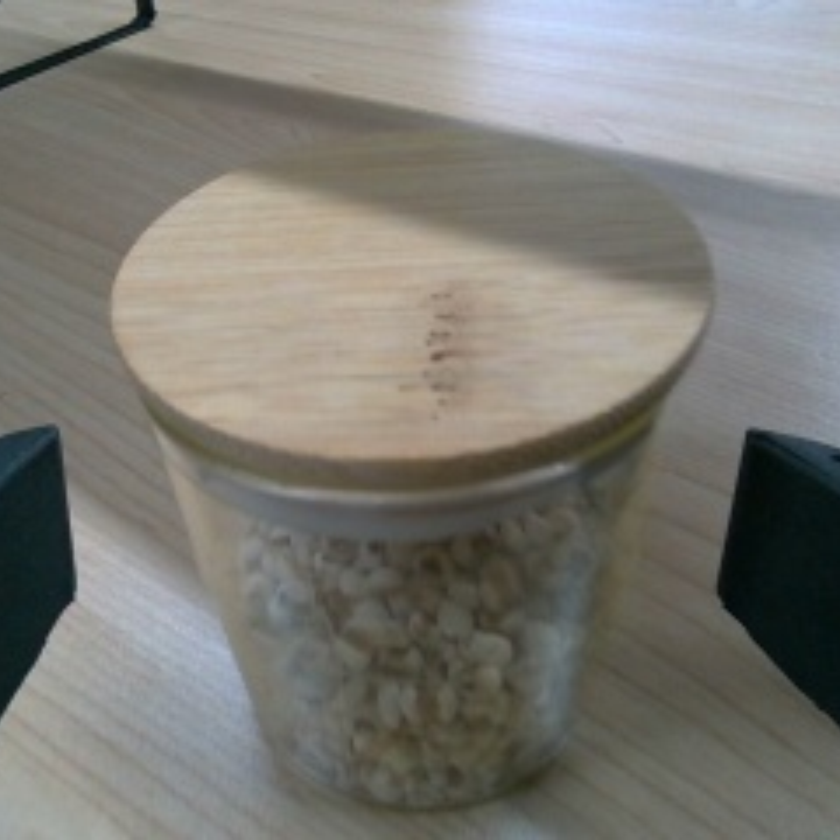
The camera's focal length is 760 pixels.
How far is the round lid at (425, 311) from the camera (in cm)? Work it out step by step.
Actual span ~ 6.2 cm
Edges: (113, 311), (705, 311)
Apparent span = 705 - 113 = 592 px
Depth = focal length * actual span / apparent span = 760 * 6.2 / 592 = 8.0 cm
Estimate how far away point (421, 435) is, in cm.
6.6
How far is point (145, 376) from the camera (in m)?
0.076
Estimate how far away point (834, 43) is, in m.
0.328
